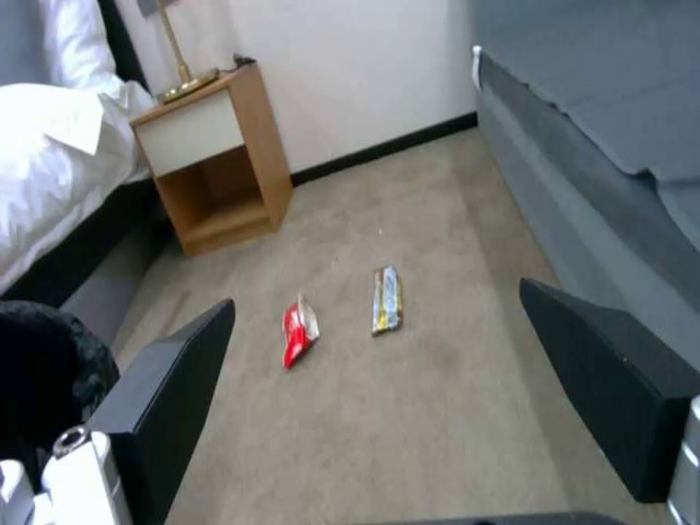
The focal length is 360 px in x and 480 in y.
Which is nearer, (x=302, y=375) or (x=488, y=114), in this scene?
(x=302, y=375)

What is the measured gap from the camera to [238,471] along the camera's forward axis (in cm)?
68.6

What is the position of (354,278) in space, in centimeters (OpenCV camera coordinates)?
(1.4, 4.0, 100.5)

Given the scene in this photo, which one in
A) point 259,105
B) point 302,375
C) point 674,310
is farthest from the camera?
point 259,105

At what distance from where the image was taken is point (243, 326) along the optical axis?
39.86 inches

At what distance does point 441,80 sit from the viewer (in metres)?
1.423

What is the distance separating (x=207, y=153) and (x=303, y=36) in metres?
0.512

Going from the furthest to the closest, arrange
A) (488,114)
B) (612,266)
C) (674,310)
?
(488,114) → (612,266) → (674,310)

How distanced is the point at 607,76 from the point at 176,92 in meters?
1.215

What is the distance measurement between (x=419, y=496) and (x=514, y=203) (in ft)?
2.314

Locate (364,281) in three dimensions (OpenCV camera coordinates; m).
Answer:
(0.040, 0.045, 0.981)

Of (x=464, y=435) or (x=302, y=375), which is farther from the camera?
(x=302, y=375)

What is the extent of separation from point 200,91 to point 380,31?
0.681 m

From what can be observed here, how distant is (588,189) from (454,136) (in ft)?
3.412

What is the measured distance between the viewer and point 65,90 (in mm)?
1012

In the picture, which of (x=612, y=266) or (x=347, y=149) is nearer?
(x=612, y=266)

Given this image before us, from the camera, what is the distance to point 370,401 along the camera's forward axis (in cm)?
70.4

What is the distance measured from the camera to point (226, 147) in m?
1.252

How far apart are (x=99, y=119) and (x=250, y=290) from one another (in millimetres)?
551

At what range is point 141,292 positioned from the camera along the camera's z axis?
1.370 metres

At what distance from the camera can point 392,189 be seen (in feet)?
4.316

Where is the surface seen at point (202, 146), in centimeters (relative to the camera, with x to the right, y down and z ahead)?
(-51.4, -29.6, 125.5)

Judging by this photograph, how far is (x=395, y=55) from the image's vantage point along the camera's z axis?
4.600 feet
